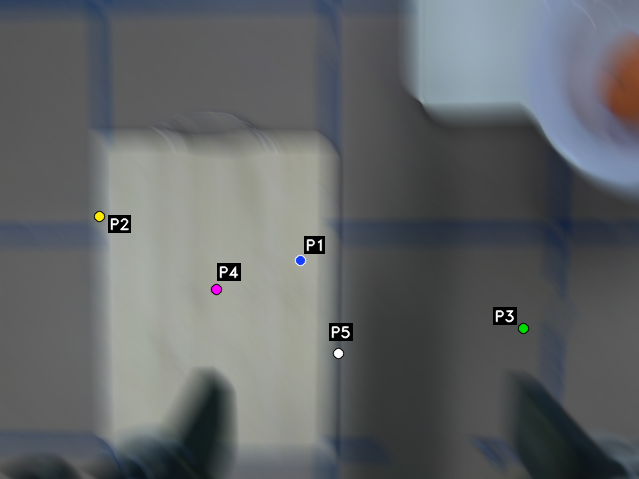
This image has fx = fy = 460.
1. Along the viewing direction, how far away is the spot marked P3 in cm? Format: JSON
{"result_cm": 49.0}
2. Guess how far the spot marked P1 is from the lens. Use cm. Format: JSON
{"result_cm": 48.6}
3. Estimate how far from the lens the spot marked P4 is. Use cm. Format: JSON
{"result_cm": 49.1}
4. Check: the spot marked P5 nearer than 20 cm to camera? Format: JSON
{"result": false}
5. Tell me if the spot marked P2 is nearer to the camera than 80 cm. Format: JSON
{"result": true}
